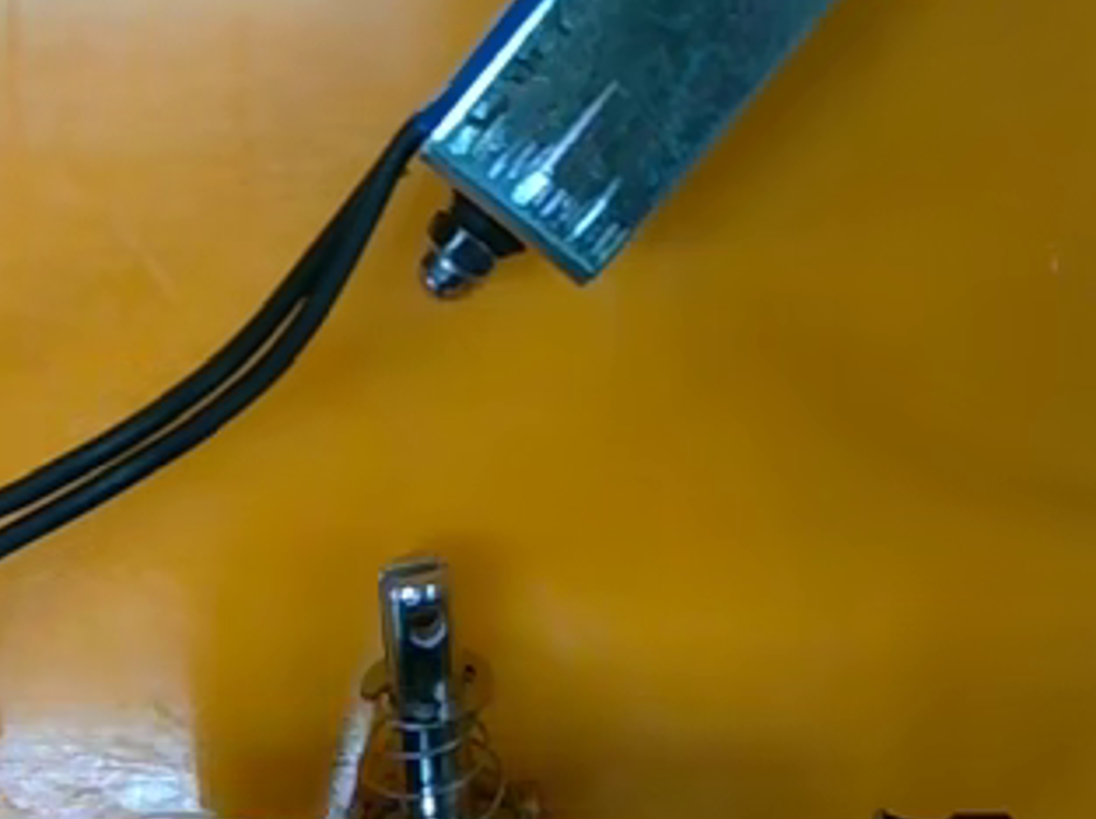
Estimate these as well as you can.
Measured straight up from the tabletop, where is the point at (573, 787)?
It's 0.000 metres up.
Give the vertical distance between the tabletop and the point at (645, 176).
It's 0.015 metres up.
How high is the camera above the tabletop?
It's 0.095 metres up.
